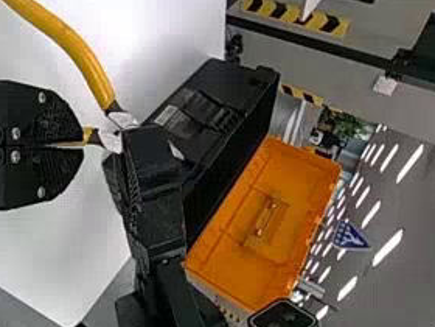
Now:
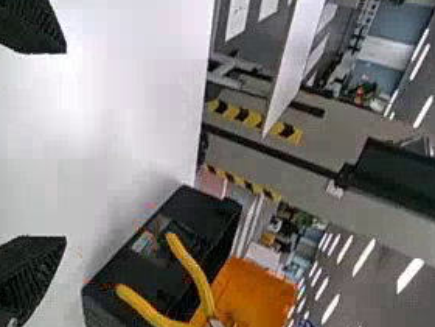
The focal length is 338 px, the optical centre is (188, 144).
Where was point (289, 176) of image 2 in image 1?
[333, 76]
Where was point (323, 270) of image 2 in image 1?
[365, 179]
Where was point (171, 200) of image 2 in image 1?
[198, 73]
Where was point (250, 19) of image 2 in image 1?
out of view
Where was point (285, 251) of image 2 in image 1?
hidden
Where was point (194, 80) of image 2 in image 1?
out of view
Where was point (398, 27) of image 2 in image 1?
out of view
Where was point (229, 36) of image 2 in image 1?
out of view
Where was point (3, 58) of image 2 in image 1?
out of view
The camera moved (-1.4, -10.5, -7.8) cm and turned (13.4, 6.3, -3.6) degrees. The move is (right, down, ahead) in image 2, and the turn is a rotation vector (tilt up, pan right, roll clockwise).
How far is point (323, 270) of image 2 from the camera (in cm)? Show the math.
Same point in image 1: (365, 179)
Lens distortion: small
With the camera's turn undone = (365, 179) rotated by (-13.4, -6.3, 3.6) degrees = (323, 269)
Parallax in y = 269 - 270 = -1 px, too small to triangulate
Depth by eye ≈ 1022.1 cm
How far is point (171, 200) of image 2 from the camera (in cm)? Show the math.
Same point in image 1: (198, 73)
Lens distortion: small
With the camera's turn undone = (198, 73) rotated by (-13.4, -6.3, 3.6) degrees = (163, 153)
Parallax in y = 153 - 200 = -47 px
Pixels from centre = 153 - 144 = 9 px
Depth = (focal length * move down - pixels from centre * move ahead) / parallax = (338 * (-10.5) - 9 * (-7.8)) / (-47) = (-3549 - (-70.2)) / (-47) = -3478.8 / (-47) = 74.0 cm
